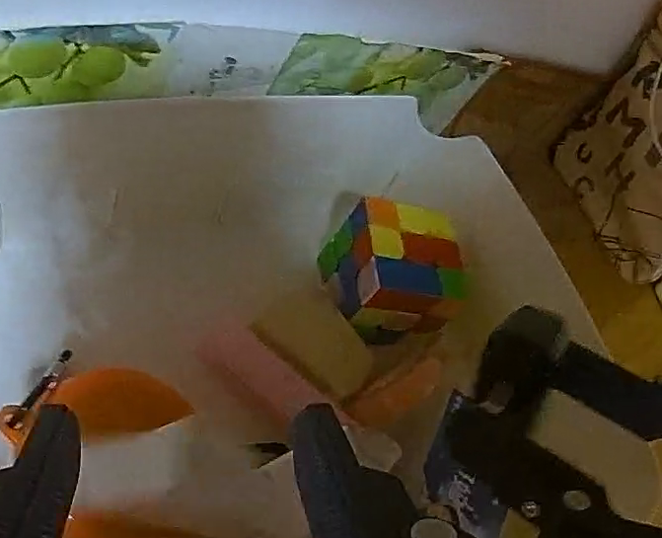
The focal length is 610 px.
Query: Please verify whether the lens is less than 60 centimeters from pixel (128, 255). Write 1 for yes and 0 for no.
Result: 1
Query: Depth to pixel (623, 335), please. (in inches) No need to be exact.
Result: Estimated at 18 inches.
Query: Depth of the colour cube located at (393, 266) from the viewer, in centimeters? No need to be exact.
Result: About 29 centimeters from the camera.
